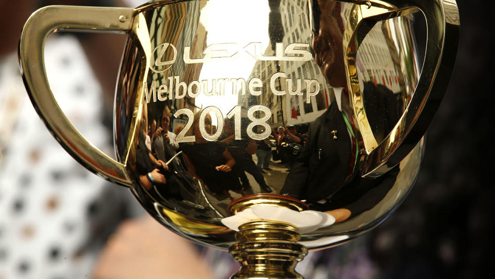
Find the true width of the curved handle loop @ <42, 86>. -> Approx. 3.3 in.
